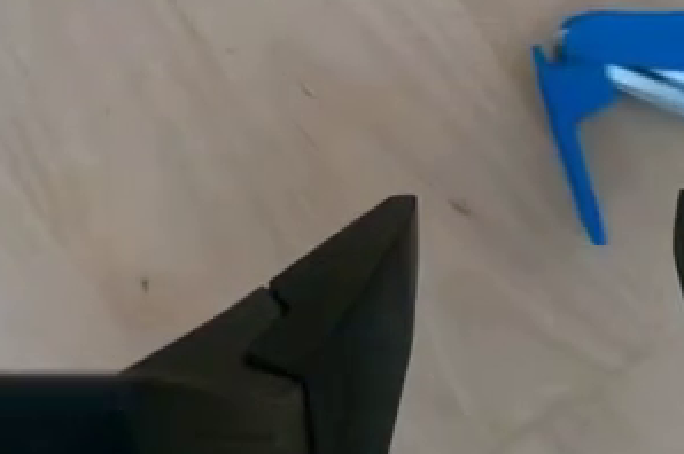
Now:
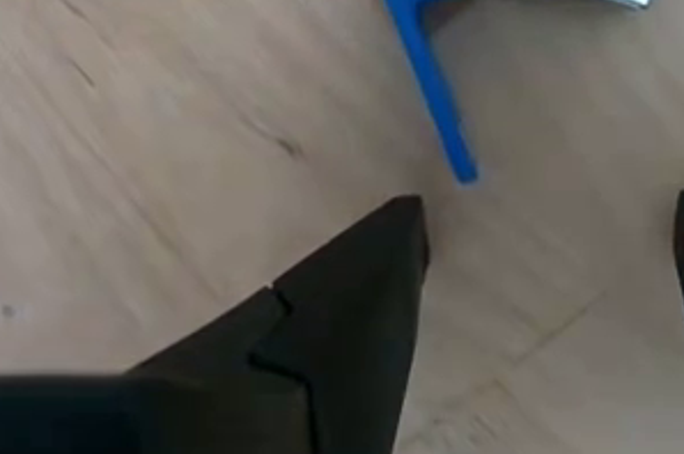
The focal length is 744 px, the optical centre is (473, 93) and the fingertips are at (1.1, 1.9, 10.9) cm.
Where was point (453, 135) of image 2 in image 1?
[591, 211]
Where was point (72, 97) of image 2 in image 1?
[301, 158]
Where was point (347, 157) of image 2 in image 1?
[503, 219]
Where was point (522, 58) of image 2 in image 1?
[639, 160]
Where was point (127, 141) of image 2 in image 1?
[337, 193]
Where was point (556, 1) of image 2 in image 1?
[668, 122]
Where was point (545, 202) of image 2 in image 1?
[644, 263]
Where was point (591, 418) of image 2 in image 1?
[662, 416]
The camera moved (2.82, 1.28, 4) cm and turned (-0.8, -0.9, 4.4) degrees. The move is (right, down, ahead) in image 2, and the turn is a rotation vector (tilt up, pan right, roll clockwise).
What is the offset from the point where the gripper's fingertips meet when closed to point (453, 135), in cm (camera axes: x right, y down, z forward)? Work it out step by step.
In image 1: (591, 211)
Lens distortion: small
With the camera's turn undone = (591, 211) rotated by (0.8, 0.9, -4.4) degrees = (611, 191)
Shift in x = 611 − 453 = 158 px
Pixels from centre = 611 − 473 = 138 px
Depth = (focal length × move right − pixels from centre × move ahead) ÷ shift = (744 × 2.82 − 138 × 4) ÷ 158 = (2098.08 − 552) ÷ 158 = 1546.08 ÷ 158 = 9.8 cm
Right of the camera = (x − centre x) × depth ÷ focal length = (453 − 473) × 9.8 ÷ 744 = -0.3 cm
Down from the camera = (y − centre y) × depth ÷ focal length = (135 − 93) × 9.8 ÷ 744 = 0.6 cm
From the fingertips = (right, down, depth) − fingertips = (-0.3, 0.6, 9.8) − (1.1, 1.9, 10.9) = (-1.4, -1.3, -1.1) cm
Between the fingers? maybe
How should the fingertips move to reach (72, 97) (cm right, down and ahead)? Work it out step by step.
In image 1: (301, 158)
Lens distortion: small
With the camera's turn undone = (301, 158) rotated by (0.8, 0.9, -4.4) degrees = (319, 160)
Shift in x = 319 − 72 = 247 px
Pixels from centre = 319 − 473 = -154 px
Depth = (focal length × move right − pixels from centre × move ahead) ÷ shift = (744 × 2.82 − (-154) × 4) ÷ 247 = (2098.08 − (-616)) ÷ 247 = 2714.08 ÷ 247 = 11.0 cm
Right of the camera = (x − centre x) × depth ÷ focal length = (72 − 473) × 11.0 ÷ 744 = -5.9 cm
Down from the camera = (y − centre y) × depth ÷ focal length = (97 − 93) × 11.0 ÷ 744 = 0.1 cm
From the fingertips = (right, down, depth) − fingertips = (-5.9, 0.1, 11.0) − (1.1, 1.9, 10.9) = (-7.0, -1.8, 0.1) cm
Between the fingers? no
